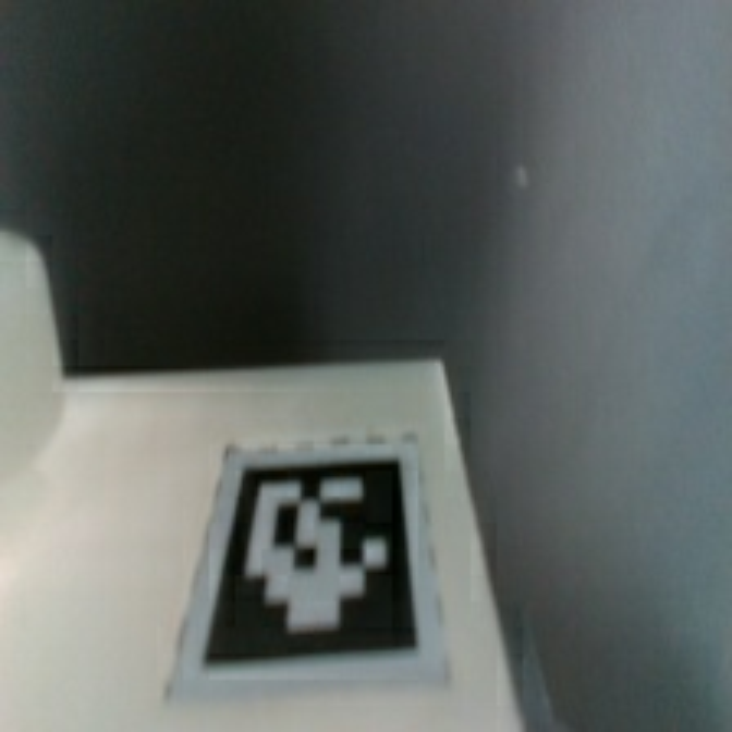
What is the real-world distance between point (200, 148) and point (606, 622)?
0.410ft

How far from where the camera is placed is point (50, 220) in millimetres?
105

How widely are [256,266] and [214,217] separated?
1.0 cm

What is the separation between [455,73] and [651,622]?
0.341 ft

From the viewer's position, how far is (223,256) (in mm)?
110

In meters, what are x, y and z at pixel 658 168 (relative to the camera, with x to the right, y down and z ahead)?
(0.063, -0.024, 0.114)

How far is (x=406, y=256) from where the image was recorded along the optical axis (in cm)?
11.4

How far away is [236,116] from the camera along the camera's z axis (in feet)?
0.340

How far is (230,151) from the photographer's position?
105 mm

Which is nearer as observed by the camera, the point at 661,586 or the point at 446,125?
the point at 446,125

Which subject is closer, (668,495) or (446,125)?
(446,125)

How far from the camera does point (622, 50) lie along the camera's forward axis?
0.108 metres

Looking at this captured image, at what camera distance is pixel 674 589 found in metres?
0.143

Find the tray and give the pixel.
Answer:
[132, 491]

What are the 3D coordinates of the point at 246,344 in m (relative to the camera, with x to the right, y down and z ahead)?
(-0.028, -0.002, 0.115)

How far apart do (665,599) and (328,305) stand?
0.344ft

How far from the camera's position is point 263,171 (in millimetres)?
107
